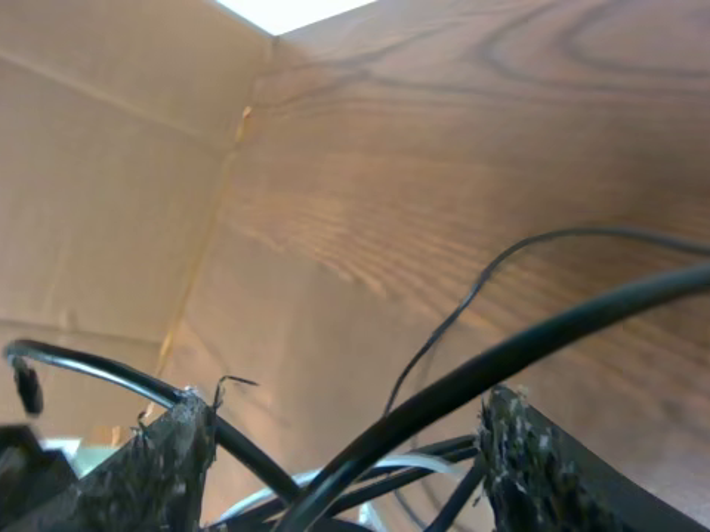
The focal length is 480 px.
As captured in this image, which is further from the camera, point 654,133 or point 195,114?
point 195,114

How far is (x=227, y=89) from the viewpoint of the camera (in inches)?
32.84

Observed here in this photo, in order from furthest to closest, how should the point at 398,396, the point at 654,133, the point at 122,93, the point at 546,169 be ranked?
the point at 122,93 > the point at 398,396 > the point at 546,169 > the point at 654,133

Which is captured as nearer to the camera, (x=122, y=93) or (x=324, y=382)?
(x=324, y=382)

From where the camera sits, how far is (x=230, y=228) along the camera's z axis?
0.801 m

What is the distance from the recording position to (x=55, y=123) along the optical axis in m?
0.702

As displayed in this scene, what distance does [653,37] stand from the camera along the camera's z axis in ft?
1.105

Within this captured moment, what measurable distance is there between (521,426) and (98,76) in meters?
0.831

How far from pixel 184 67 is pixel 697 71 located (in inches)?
28.46

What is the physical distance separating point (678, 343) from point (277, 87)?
2.283 feet

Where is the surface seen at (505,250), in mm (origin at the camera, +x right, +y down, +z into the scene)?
(118, -12, 385)

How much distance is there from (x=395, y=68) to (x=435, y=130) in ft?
0.416

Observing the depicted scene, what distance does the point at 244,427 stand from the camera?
615 mm

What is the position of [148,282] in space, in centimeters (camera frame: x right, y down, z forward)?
(-36.8, 3.0, 83.9)

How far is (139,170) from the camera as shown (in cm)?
78.5

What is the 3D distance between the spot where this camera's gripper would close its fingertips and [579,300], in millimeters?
283

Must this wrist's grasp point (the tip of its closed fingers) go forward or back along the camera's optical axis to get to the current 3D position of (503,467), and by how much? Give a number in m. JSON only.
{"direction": "back", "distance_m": 0.021}

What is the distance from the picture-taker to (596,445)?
0.982 feet

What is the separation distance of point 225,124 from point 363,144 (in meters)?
0.384

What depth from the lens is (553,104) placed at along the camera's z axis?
0.384 metres

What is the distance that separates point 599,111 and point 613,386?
0.194 m

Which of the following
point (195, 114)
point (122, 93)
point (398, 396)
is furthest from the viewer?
point (195, 114)

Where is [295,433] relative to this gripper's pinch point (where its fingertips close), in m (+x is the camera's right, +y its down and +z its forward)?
(-0.063, 0.152, 0.436)

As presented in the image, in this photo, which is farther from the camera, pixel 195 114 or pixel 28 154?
pixel 195 114

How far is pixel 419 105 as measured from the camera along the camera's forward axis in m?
0.508

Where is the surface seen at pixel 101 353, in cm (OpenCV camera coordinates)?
(-44.9, 15.6, 82.6)

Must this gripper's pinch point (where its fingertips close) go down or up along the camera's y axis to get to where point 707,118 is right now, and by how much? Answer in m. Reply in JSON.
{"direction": "up", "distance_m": 0.124}
